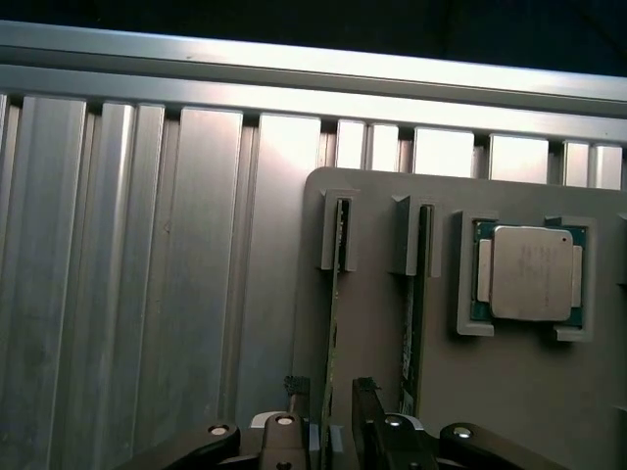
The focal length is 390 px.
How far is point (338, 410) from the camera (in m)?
0.182
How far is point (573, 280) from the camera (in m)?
0.176
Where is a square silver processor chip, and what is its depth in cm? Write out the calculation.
Position in the image: (532, 257)
Opposite edges: (530, 320), (534, 227)
Span in the image = sqrt((534 - 530)^2 + (320 - 227)^2) = 93 px
Physical span ≈ 4.2 cm
Depth = focal length * physical span / span in the image = 390 * 4.2 / 93 = 17.6 cm
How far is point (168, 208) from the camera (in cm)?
19.3
